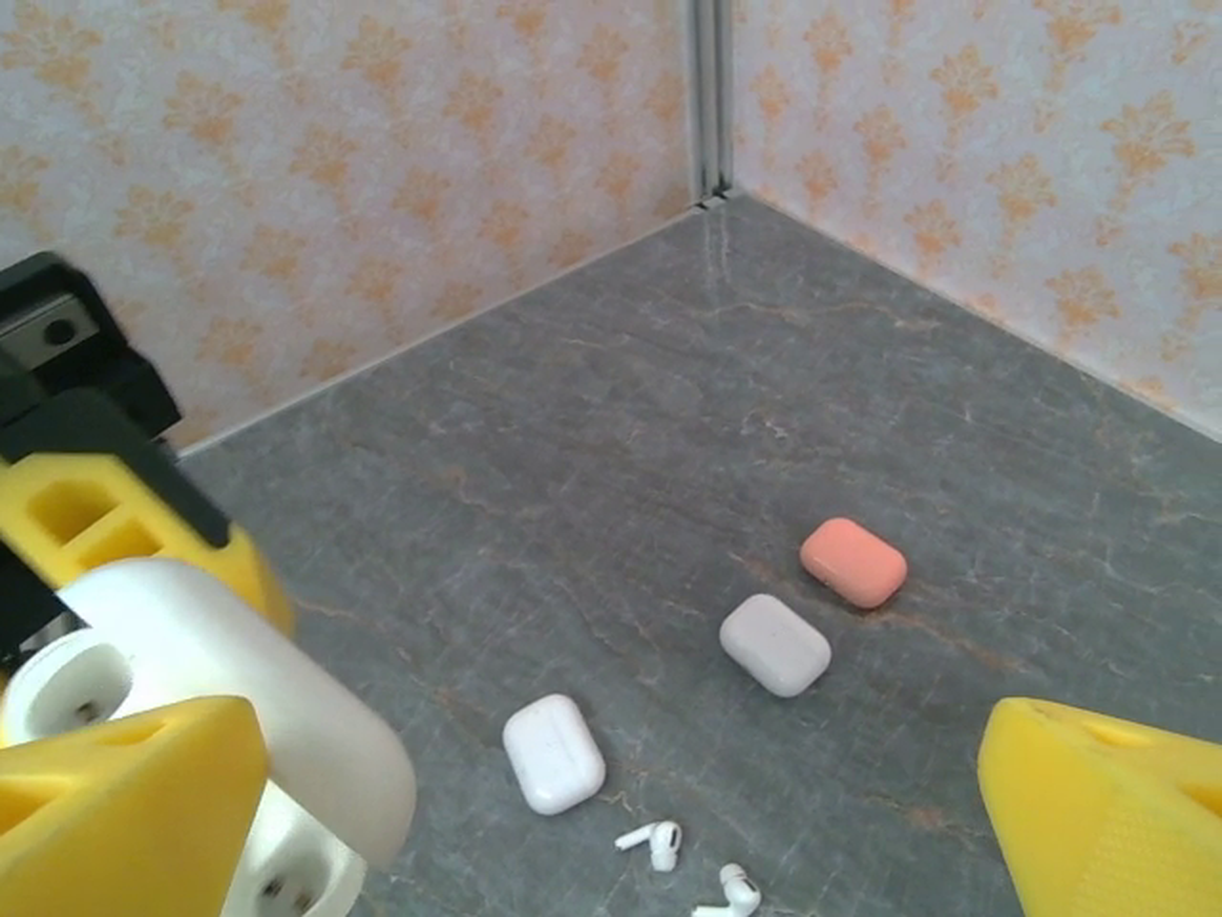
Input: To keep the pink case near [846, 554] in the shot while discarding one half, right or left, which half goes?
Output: left
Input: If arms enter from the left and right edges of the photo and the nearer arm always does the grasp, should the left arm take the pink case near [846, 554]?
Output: no
